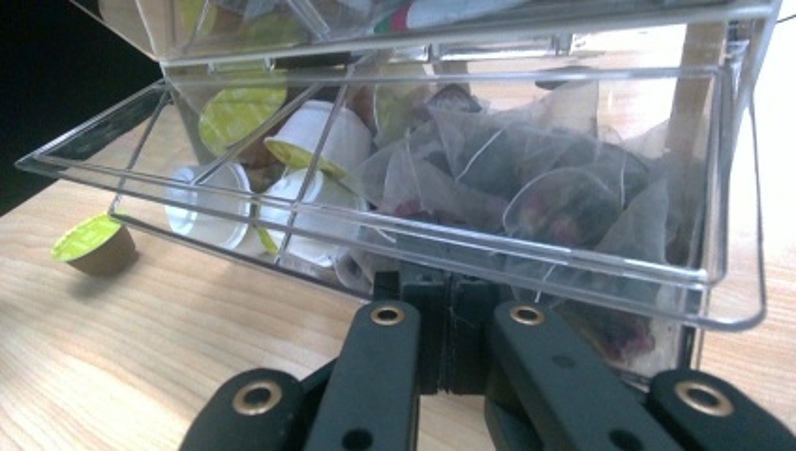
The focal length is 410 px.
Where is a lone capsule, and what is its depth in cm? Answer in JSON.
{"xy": [92, 245], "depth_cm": 28.5}
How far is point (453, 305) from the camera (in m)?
0.080
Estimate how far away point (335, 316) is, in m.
0.226
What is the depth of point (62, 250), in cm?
29.0
